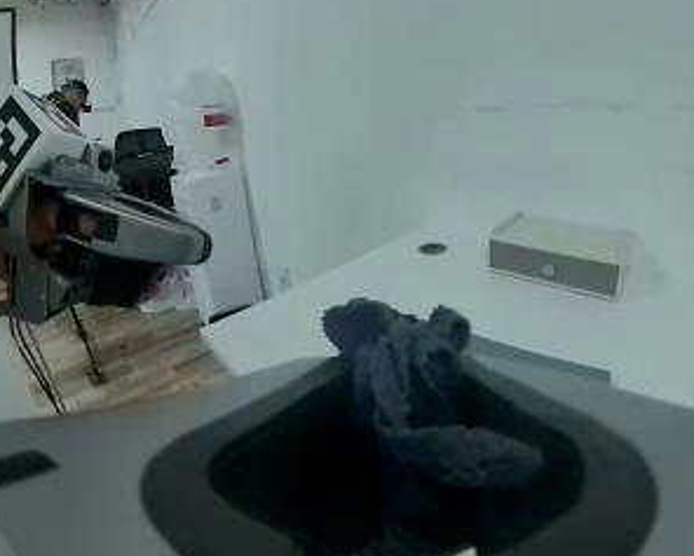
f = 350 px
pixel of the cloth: <413, 399>
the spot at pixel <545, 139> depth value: 61.2 cm.
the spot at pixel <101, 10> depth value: 316.2 cm.
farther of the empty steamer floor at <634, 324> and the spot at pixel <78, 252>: No empty steamer floor visible.
